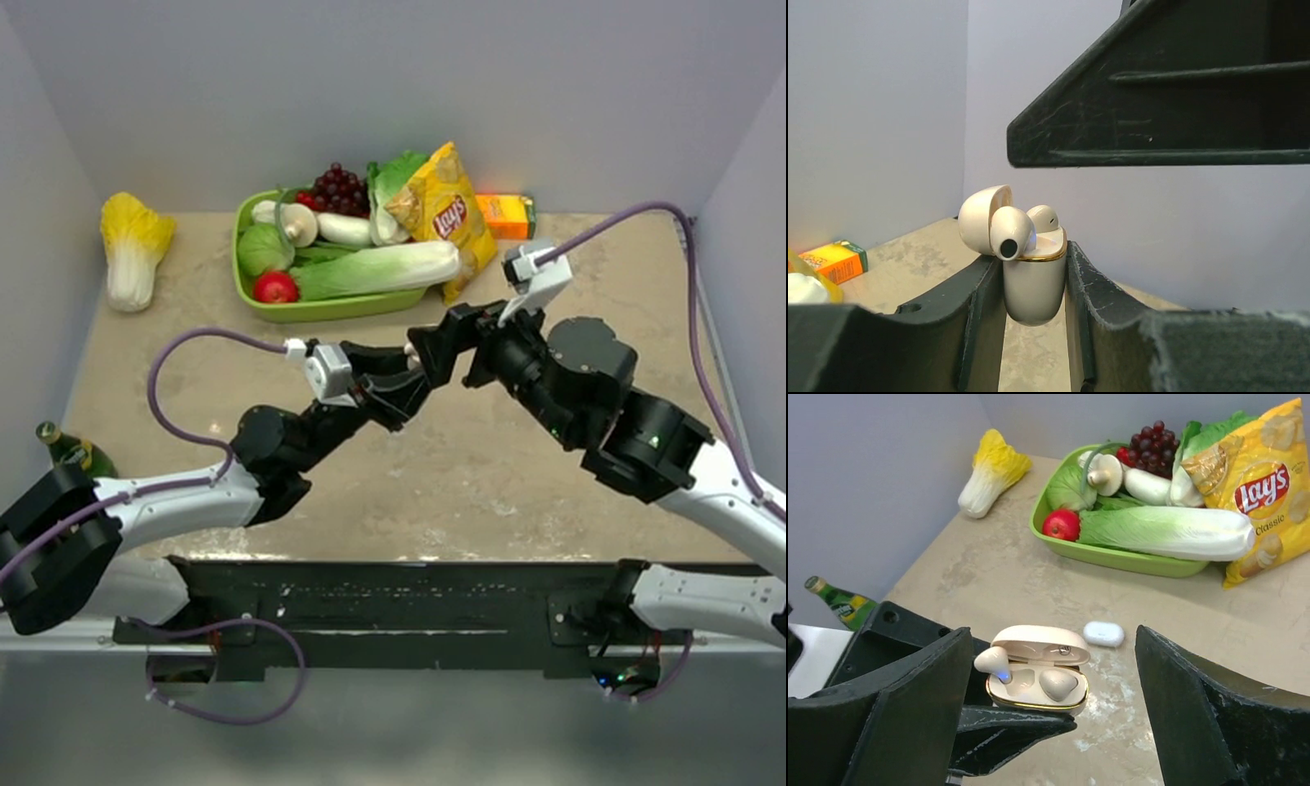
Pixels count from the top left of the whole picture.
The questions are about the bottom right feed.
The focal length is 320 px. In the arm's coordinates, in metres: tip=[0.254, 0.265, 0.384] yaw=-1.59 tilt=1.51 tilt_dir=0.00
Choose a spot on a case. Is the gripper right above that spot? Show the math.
Case: at (1030, 678)
Where the gripper would land: (1065, 655)
Error right in the picture ≈ -0.019 m
Error up in the picture ≈ -0.010 m
Picture right, in the arm's axes = (cos(yaw), sin(yaw)) = (cos(-1.59), sin(-1.59)) = (-0.019, -1.000)
Picture up, in the arm's axes = (-sin(yaw), cos(yaw)) = (1.000, -0.019)
Move = error right * picture right + error up * picture up = -0.019 * (-0.019, -1.000) + (-0.010) * (1.000, -0.019) = (-0.010, 0.019) m
New position = tip + move = (0.254, 0.265) + (-0.010, 0.019) = (0.244, 0.284) m
Distance to move = sqrt((-0.010)^2 + 0.019^2) = 0.021 m
Lined up (within 0.02 m)? 0.021 >= 0.02, so no
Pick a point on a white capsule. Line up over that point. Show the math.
White capsule: at (1103, 634)
Where the gripper would land: (1065, 655)
Error right in the picture ≈ -0.010 m (measured parallel to the ground, though from here the point appears right of the landing spot)
Error up in the picture ≈ 0.179 m
Picture right, in the arm's axes = (cos(yaw), sin(yaw)) = (cos(-1.59), sin(-1.59)) = (-0.019, -1.000)
Picture up, in the arm's axes = (-sin(yaw), cos(yaw)) = (1.000, -0.019)
Move = error right * picture right + error up * picture up = -0.010 * (-0.019, -1.000) + 0.179 * (1.000, -0.019) = (0.179, 0.007) m
New position = tip + move = (0.254, 0.265) + (0.179, 0.007) = (0.433, 0.272) m
Distance to move = sqrt(0.179^2 + 0.007^2) = 0.179 m
Lined up already (within 0.02 m)? 0.179 >= 0.02, so no
